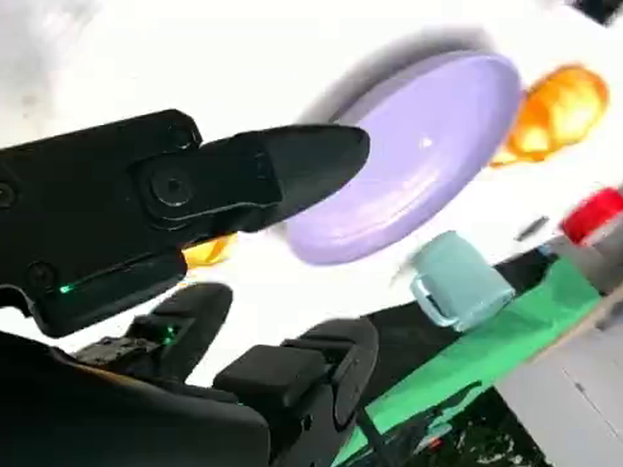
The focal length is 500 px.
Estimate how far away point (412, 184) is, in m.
0.412
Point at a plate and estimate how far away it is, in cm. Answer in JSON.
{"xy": [432, 151], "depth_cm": 38.9}
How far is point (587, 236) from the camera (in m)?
0.722
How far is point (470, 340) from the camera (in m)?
0.976
